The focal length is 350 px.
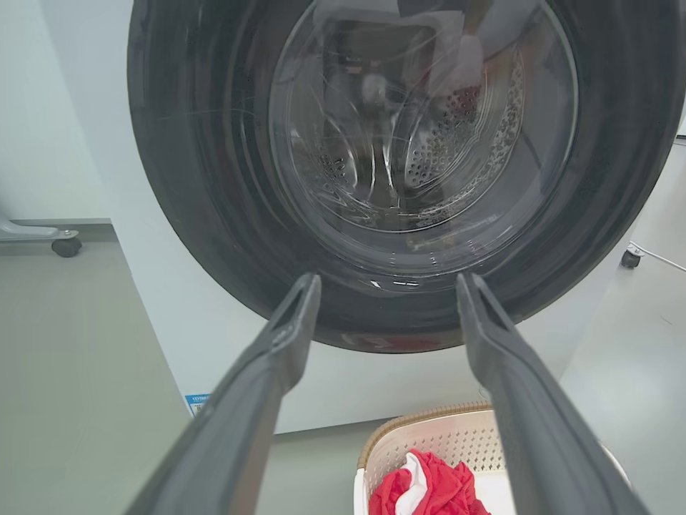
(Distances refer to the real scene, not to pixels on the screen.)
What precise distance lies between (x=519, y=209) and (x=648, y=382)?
2.089 feet

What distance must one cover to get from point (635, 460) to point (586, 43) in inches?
26.39

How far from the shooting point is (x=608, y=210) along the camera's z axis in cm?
34.3

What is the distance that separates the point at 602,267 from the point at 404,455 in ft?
1.197

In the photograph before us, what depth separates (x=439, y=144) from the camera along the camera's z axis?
1.195 feet

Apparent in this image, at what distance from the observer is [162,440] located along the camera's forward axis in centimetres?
54.6

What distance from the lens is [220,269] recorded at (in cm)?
34.6

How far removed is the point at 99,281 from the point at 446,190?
85.0 centimetres

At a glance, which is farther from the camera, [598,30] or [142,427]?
[142,427]

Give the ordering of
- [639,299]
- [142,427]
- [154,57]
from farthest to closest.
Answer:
[639,299] > [142,427] > [154,57]

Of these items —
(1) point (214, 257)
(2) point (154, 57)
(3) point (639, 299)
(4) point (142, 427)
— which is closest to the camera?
(2) point (154, 57)

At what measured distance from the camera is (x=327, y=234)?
1.226 feet

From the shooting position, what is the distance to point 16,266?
91.5 centimetres

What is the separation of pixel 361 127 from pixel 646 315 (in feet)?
3.326

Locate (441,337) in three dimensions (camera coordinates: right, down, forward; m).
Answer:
(0.121, 0.098, 0.410)

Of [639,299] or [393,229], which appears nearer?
[393,229]

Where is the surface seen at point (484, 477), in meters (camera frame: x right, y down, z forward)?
(0.212, 0.334, 0.484)

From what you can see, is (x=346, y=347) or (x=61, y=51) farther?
(x=346, y=347)

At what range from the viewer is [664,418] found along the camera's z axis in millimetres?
587

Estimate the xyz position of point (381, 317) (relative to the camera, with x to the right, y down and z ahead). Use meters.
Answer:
(0.045, 0.069, 0.396)

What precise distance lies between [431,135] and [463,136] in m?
0.035

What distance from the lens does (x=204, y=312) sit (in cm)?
39.9

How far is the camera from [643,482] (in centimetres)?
48.3
